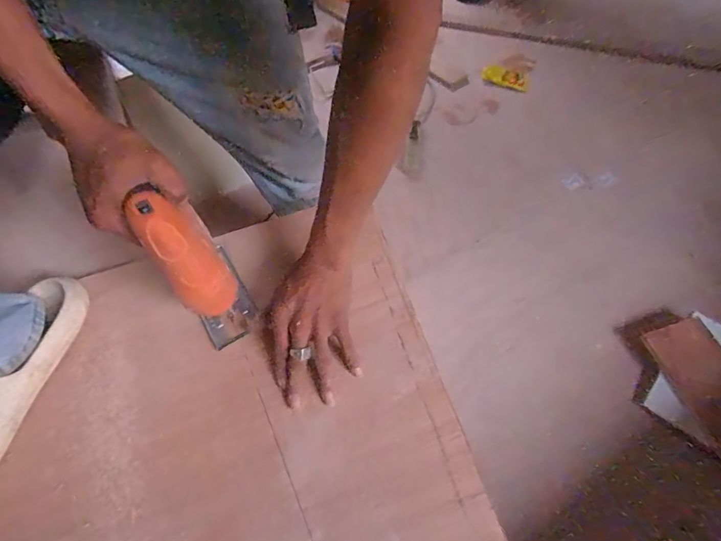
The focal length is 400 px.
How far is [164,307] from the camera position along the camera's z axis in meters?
0.503

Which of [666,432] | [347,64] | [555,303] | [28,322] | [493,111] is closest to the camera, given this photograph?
[347,64]

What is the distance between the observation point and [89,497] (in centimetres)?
40.1

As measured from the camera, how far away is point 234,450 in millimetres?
419

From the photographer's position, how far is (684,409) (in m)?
0.780

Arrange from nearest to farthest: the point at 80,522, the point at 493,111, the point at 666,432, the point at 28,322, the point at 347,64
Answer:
the point at 347,64 → the point at 80,522 → the point at 28,322 → the point at 666,432 → the point at 493,111

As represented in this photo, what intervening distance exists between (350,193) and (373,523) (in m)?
0.311

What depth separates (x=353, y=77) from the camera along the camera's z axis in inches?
12.35

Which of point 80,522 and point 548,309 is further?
point 548,309

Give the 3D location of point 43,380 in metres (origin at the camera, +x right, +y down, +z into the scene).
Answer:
(-0.360, 0.125, 0.456)

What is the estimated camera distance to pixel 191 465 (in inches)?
16.29

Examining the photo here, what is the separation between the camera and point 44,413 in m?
0.445

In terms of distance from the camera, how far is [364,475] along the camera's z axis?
0.405 meters

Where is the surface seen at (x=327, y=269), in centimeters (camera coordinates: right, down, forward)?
(-3.6, -0.1, 43.6)

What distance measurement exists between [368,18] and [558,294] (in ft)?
3.132

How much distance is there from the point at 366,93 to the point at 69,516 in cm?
48.5

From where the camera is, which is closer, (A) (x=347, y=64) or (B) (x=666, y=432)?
(A) (x=347, y=64)

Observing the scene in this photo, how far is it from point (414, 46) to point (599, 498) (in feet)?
3.248

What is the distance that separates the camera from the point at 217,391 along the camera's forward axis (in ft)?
1.482

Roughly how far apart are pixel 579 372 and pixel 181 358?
2.891 ft

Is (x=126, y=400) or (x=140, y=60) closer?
(x=140, y=60)

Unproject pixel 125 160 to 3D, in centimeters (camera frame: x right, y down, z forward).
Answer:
(-19.9, -9.3, 34.0)

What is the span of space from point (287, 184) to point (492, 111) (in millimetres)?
1004
